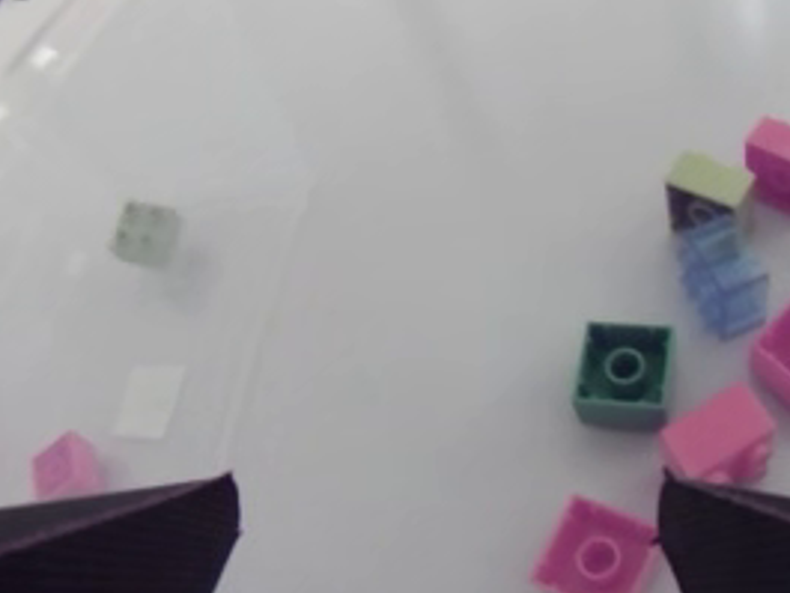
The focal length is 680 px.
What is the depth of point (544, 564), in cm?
19.4
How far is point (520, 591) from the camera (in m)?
0.212
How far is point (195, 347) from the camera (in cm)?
32.3
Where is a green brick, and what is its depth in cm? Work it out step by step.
Pixel: (624, 379)
Opposite edges: (577, 374), (669, 378)
Size in the image = sqrt((669 - 577)^2 + (378 - 374)^2) = 92 px
Physical size: about 3.3 cm
Depth = focal length * physical size / size in the image = 680 * 3.3 / 92 = 24.4 cm
